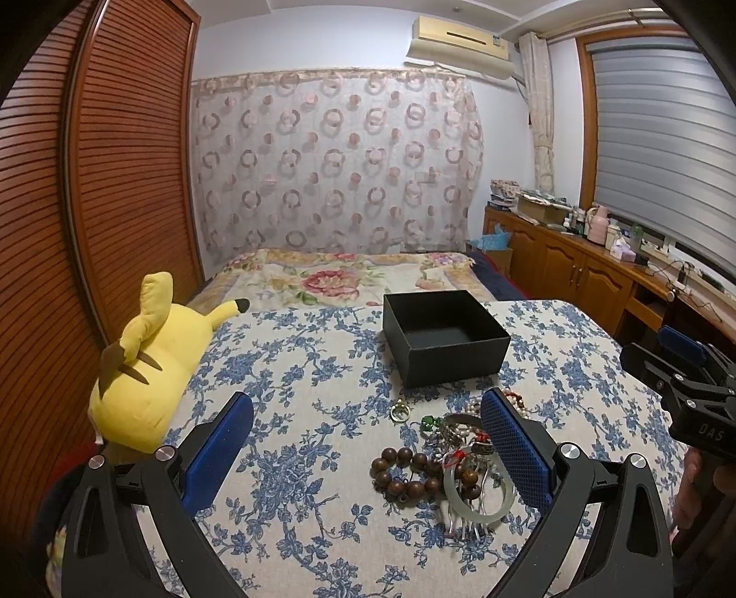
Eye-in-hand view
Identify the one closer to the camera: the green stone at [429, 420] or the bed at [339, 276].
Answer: The green stone
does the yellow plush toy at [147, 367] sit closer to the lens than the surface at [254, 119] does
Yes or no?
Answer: Yes
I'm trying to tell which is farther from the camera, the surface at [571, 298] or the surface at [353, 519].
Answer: The surface at [571, 298]
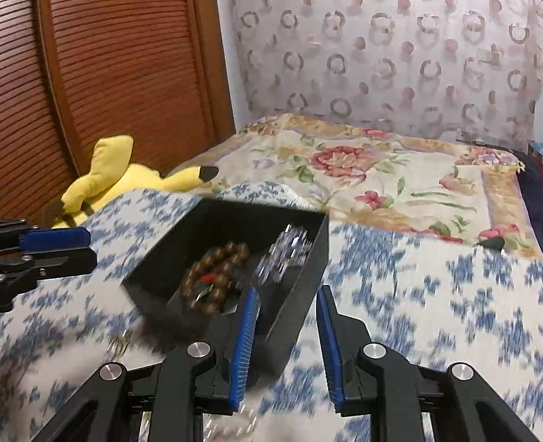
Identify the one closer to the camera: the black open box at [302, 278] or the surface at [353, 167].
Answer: The black open box at [302, 278]
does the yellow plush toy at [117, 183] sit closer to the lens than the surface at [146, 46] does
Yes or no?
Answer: Yes
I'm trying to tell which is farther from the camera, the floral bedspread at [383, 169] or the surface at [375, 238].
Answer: The floral bedspread at [383, 169]
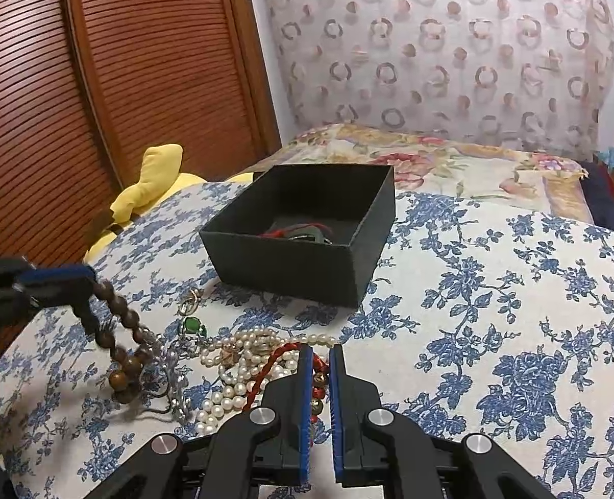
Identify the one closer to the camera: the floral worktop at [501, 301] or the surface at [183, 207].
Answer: The floral worktop at [501, 301]
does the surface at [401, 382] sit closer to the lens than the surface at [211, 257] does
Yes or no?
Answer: Yes
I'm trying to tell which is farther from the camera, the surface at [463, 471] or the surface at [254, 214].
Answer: The surface at [254, 214]
